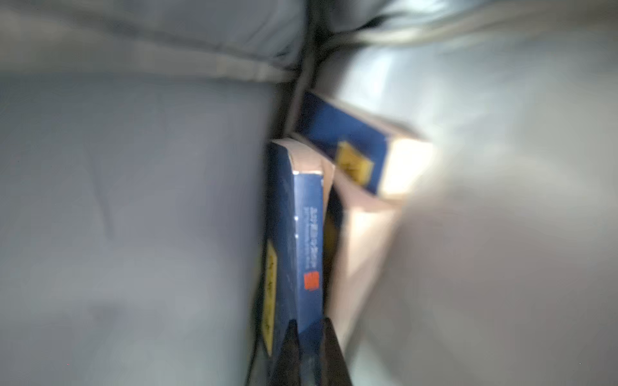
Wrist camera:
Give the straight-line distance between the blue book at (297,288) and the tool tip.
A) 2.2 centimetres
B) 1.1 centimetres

A

